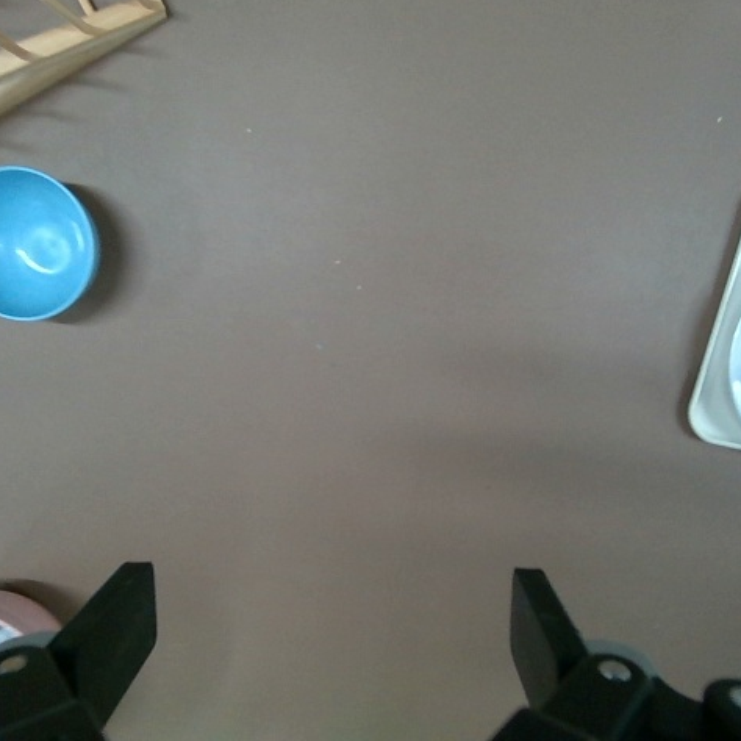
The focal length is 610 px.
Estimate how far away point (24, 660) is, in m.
0.107
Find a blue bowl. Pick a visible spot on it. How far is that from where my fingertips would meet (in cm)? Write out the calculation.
Where the fingertips would meet: pixel (335, 601), depth ≈ 16.4 cm
Blue bowl: pixel (17, 243), depth ≈ 57.6 cm
Forward = object depth - fingertip depth = 57.6 - 16.4 = 41.2 cm
Right of the fingertips ≈ -33.1 cm
Down from the fingertips ≈ -18.6 cm
Total distance = sqrt(forward^2 + right^2 + down^2) = sqrt(41.2^2 + (-33.1)^2 + (-18.6)^2) = 56.0 cm
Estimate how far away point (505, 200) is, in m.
0.588
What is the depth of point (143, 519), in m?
0.636
